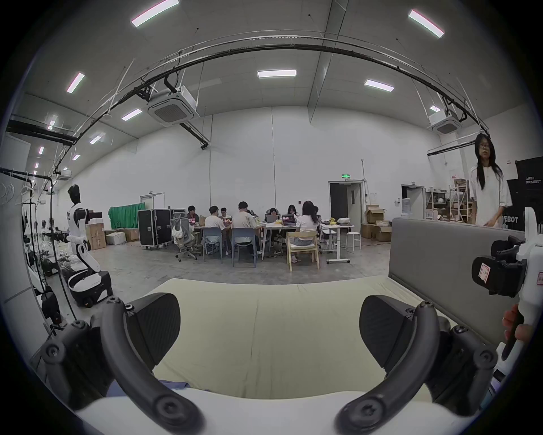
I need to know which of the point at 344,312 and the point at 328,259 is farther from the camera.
The point at 328,259
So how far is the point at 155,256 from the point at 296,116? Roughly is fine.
23 ft
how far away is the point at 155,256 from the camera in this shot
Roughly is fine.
12 ft
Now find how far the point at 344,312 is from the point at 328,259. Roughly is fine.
9 ft
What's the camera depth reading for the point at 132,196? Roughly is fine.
20 ft
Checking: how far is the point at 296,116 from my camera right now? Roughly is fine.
18 ft
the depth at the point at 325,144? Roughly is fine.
18 ft
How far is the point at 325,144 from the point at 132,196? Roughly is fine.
30 ft
